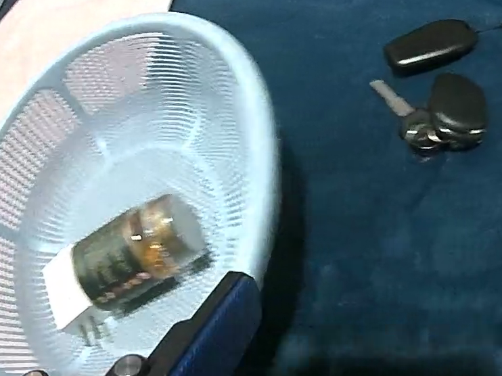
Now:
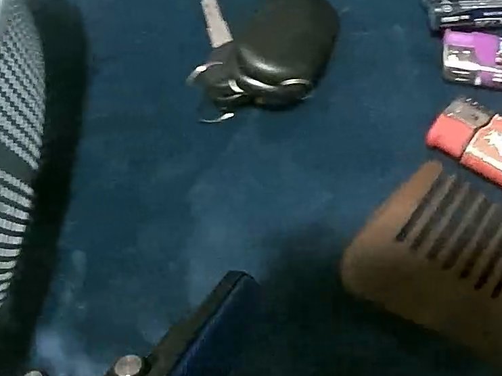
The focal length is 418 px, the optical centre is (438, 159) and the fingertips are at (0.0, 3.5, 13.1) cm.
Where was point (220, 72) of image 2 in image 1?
[425, 130]
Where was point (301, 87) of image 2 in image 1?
[480, 135]
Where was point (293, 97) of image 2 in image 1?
[474, 141]
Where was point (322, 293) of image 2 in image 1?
out of view
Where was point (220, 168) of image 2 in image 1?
[437, 191]
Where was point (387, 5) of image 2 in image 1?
out of view
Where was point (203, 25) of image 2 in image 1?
[382, 100]
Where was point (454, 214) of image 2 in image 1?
out of view
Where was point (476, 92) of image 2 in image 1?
out of view
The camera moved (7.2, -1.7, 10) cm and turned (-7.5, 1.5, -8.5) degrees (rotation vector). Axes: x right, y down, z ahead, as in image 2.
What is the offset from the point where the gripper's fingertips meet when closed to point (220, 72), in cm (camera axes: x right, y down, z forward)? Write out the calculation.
In image 1: (425, 130)
Lens distortion: too large to triangulate
Depth by eye ≈ 14.3 cm
Right of the camera ≈ -8.4 cm
Down from the camera ≈ -3.3 cm
Offset = (right, down, depth) - fingertips = (-8.4, -3.3, 14.3) - (0.0, 3.5, 13.1) = (-8.4, -6.8, 1.2) cm
Between the fingers? no
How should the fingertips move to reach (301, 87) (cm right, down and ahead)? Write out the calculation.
In image 1: (480, 135)
Lens distortion: small
Corrected for the turn = (480, 135) rotated by (7.5, -1.5, 8.5) degrees = (477, 85)
Parallax in x = 477 - 301 = 176 px
Pixels from centre = 477 - 438 = 39 px
Depth = (focal length × move right - pixels from centre × move ahead) / parallax = (418 × 7.2 - 39 × 10) / 176 = (3009.6 - 390) / 176 = 2619.6 / 176 = 14.9 cm
Right of the camera ≈ -5.1 cm
Down from the camera ≈ -2.7 cm
Offset = (right, down, depth) - fingertips = (-5.1, -2.7, 14.9) - (0.0, 3.5, 13.1) = (-5.1, -6.2, 1.8) cm
Between the fingers? no
